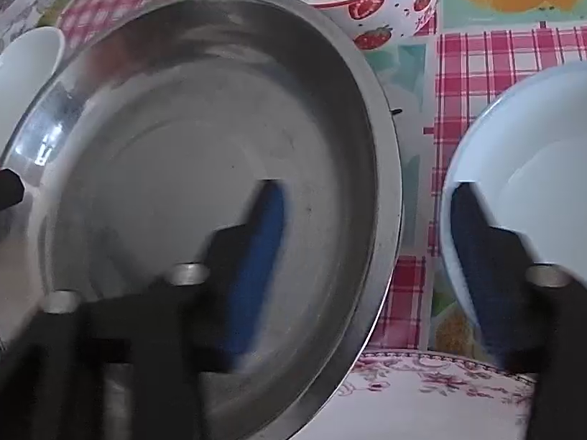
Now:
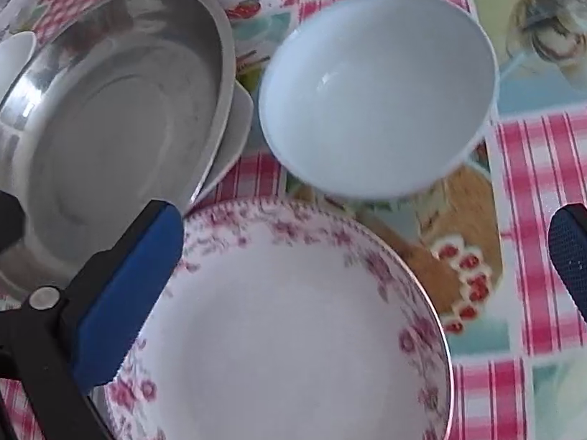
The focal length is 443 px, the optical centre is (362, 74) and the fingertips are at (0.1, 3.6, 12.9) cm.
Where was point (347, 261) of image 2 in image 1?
[522, 420]
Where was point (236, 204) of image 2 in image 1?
[379, 351]
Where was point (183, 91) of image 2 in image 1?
[283, 156]
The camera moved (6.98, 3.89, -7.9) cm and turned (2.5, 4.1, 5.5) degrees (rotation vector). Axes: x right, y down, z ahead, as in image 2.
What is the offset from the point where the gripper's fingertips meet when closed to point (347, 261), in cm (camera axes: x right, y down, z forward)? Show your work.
In image 1: (522, 420)
Lens distortion: too large to triangulate
Depth ~ 19.7 cm
Right of the camera ~ -0.7 cm
Down from the camera ~ 8.8 cm
From the fingertips = (right, down, depth) - fingertips = (-0.7, 8.8, 19.7) - (0.1, 3.6, 12.9) = (-0.8, 5.2, 6.8) cm
Would closing now pinch that exact spot? no
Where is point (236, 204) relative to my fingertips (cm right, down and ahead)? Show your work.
In image 1: (379, 351)
Lens distortion: too large to triangulate
Depth ~ 20.8 cm
Right of the camera ~ -6.2 cm
Down from the camera ~ 6.5 cm
From the fingertips = (right, down, depth) - fingertips = (-6.2, 6.5, 20.8) - (0.1, 3.6, 12.9) = (-6.3, 2.9, 7.9) cm
Would closing now pinch that exact spot? no
